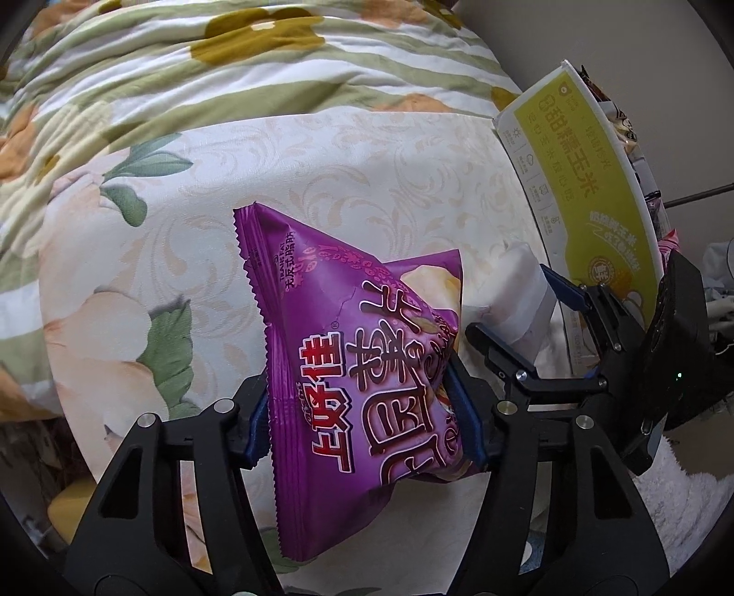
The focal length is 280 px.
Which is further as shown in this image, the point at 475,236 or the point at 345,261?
the point at 475,236

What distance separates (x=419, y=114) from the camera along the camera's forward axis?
8.69 inches

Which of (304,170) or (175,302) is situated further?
(304,170)

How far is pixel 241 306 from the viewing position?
0.428 ft

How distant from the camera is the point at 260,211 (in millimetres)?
90

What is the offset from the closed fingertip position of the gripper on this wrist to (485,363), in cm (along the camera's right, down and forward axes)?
(7.0, 1.3, 2.1)

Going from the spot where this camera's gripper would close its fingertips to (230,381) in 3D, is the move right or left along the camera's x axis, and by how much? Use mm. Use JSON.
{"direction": "left", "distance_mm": 66}

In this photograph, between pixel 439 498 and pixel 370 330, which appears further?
pixel 439 498

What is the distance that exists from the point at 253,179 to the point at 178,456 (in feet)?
0.459

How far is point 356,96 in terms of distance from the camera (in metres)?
0.395

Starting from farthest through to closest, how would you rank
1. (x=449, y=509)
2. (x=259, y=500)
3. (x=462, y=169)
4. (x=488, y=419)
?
1. (x=462, y=169)
2. (x=449, y=509)
3. (x=259, y=500)
4. (x=488, y=419)

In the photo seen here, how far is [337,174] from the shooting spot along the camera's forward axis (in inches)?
6.53

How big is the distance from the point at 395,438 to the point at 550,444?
48mm

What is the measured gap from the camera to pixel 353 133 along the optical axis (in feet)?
0.599

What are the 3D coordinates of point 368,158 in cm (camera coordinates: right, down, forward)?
(0.1, -8.2, 17.8)

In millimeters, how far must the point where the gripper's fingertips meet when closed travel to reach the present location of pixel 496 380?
102

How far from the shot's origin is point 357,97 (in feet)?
1.297

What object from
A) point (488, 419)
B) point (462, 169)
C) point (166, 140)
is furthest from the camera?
point (462, 169)

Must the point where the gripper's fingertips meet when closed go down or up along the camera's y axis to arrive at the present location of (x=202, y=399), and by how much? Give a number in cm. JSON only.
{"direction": "down", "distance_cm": 2.3}

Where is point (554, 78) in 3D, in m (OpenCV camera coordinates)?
(0.169, -0.183, 0.162)

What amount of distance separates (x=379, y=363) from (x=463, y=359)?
11.3cm

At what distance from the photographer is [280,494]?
0.066 meters

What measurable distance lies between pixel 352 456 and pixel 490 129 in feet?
1.035

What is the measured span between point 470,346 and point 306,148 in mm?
166

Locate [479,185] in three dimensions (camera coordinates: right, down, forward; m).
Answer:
(0.095, -0.081, 0.218)

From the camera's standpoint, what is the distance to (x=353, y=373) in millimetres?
78

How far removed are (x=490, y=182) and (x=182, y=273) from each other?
0.244 metres
